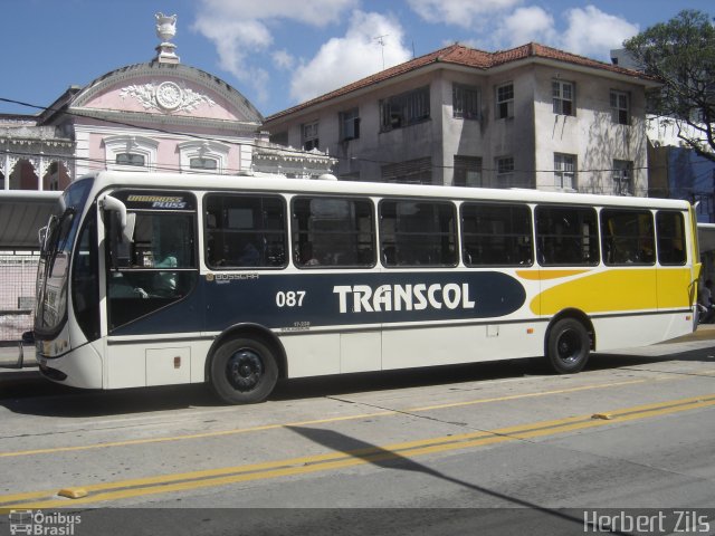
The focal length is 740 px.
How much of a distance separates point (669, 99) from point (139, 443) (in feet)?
93.0

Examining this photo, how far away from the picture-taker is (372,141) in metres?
30.7

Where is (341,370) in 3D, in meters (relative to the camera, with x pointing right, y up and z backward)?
(-0.23, -1.44, -10.39)

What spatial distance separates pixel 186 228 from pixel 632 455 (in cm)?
586

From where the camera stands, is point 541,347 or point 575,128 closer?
point 541,347

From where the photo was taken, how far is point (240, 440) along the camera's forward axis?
7.69 m

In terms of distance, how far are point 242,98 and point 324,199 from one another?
1459cm

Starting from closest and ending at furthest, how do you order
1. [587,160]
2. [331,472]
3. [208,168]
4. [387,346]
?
[331,472] < [387,346] < [208,168] < [587,160]

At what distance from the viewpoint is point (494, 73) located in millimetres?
28078

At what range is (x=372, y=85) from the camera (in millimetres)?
29828

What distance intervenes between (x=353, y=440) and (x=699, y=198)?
3049 centimetres

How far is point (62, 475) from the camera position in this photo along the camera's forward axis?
20.9 feet

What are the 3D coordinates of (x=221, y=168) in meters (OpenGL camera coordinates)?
(-4.41, 3.25, -24.06)

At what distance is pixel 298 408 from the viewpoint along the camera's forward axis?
31.9 feet

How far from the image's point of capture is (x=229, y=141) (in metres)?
24.0

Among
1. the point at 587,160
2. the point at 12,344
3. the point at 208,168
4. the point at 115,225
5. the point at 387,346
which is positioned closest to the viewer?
the point at 115,225

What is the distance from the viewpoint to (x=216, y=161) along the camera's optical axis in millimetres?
24062

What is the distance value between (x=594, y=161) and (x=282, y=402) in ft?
72.0

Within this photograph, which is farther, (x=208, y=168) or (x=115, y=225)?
(x=208, y=168)

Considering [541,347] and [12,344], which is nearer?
[541,347]

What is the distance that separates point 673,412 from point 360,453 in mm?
4340

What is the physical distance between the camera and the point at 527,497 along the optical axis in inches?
226

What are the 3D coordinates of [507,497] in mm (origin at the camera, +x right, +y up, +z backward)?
(1168, -1784, -5750)
